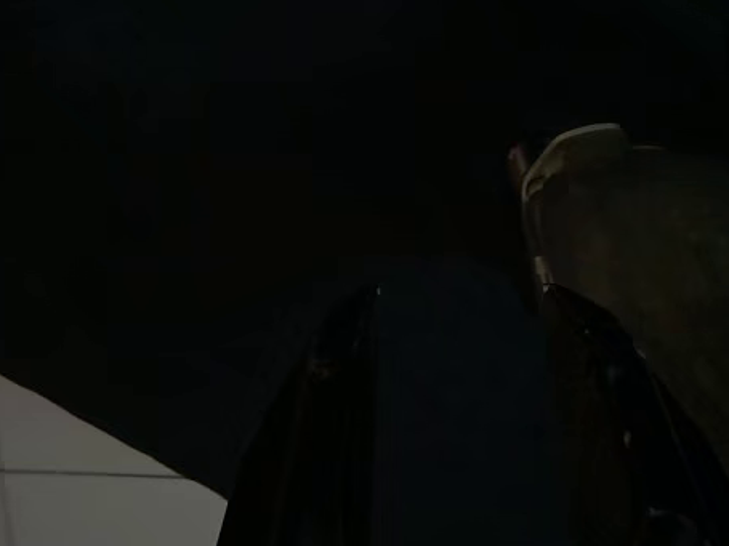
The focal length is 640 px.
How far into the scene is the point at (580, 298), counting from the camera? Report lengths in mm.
99 mm or so.
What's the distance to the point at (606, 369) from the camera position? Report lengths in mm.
I'd estimate 82 mm.
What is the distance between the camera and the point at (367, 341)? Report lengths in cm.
Looks like 9.5 cm.
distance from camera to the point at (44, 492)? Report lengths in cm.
Depth: 88.6 cm.
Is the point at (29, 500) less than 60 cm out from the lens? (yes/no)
No
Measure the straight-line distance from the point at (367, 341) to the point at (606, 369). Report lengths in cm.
Somewhere around 3.3 cm.
